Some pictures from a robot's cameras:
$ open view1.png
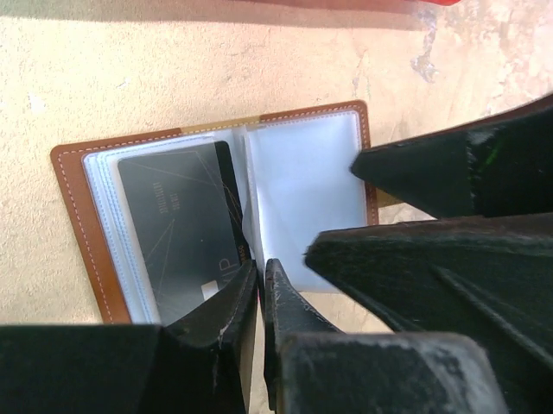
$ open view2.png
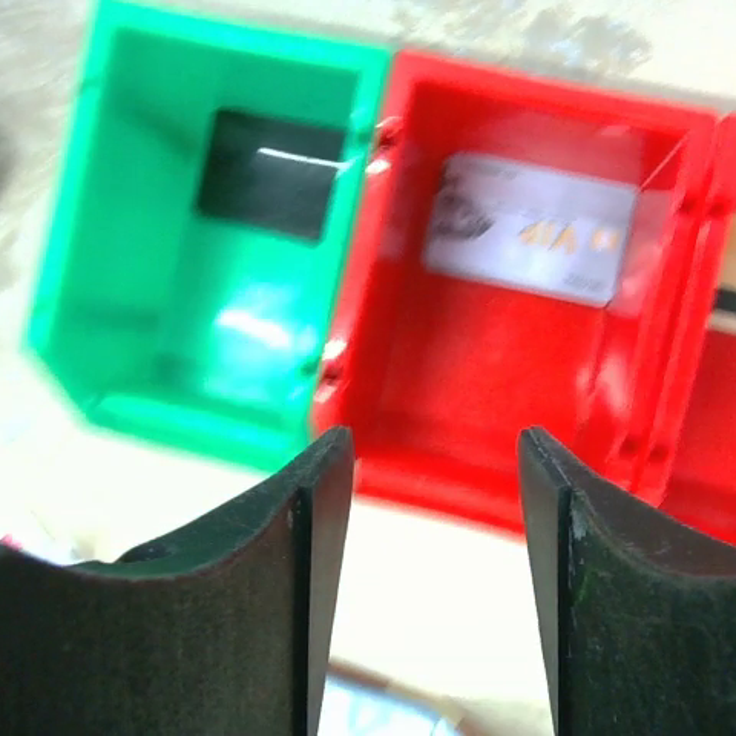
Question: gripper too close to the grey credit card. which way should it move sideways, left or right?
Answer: Left

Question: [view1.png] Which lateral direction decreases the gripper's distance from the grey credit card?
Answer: Left

